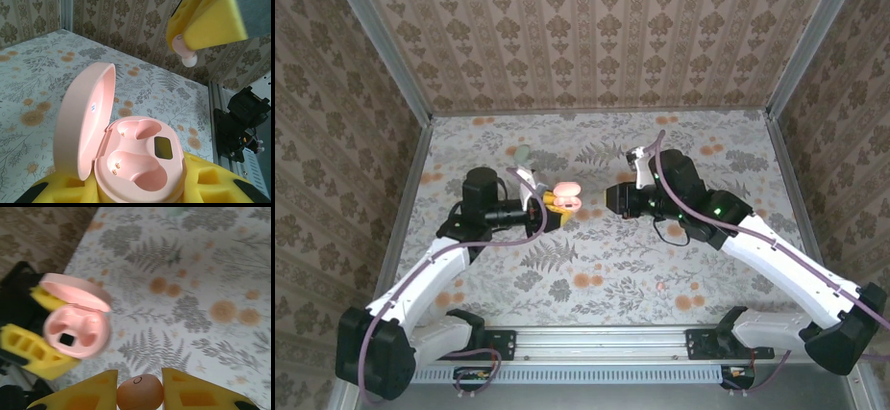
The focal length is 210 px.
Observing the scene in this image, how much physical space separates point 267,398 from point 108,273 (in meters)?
0.421

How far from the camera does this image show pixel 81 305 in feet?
0.581

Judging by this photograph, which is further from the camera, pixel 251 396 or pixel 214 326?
pixel 214 326

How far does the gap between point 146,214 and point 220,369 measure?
1.381 ft

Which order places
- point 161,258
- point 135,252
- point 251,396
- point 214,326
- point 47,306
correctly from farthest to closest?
point 135,252
point 161,258
point 214,326
point 251,396
point 47,306

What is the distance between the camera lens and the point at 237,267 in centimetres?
36.9

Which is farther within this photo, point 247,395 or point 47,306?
point 247,395

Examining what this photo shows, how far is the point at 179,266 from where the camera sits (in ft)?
1.432

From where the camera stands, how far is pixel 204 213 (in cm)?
44.4

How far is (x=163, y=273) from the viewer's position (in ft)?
1.484

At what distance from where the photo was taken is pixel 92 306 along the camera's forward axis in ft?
0.561

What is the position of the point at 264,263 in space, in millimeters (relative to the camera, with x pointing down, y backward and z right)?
(-77, -345, 217)

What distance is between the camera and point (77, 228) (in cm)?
73.2

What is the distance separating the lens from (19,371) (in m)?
0.618

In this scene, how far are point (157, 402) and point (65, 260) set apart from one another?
73.6 centimetres

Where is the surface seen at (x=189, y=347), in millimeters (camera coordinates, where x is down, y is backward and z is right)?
(67, -370, 95)

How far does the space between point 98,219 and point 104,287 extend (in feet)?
0.865

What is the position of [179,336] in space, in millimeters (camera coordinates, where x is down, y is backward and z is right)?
(52, -387, 80)

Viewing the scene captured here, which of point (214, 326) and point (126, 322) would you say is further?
point (126, 322)

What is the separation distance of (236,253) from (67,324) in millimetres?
334

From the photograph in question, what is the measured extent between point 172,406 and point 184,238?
441 mm

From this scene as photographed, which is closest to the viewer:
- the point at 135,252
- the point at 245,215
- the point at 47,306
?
the point at 47,306

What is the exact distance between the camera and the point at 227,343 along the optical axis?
33.8cm
